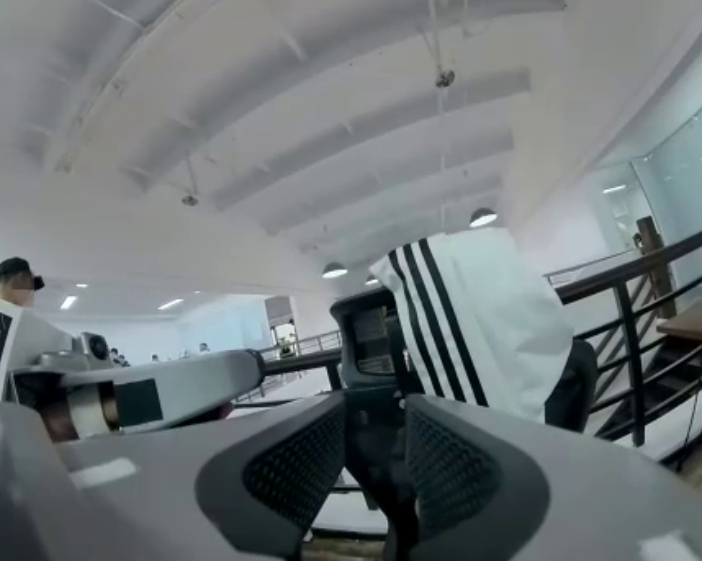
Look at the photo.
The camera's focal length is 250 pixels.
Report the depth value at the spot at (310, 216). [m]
I'd estimate 5.09 metres.
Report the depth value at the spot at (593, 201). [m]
I'd estimate 2.35 metres.
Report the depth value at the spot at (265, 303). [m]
I'd estimate 6.67 metres.
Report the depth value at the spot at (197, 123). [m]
I'd estimate 2.35 metres.
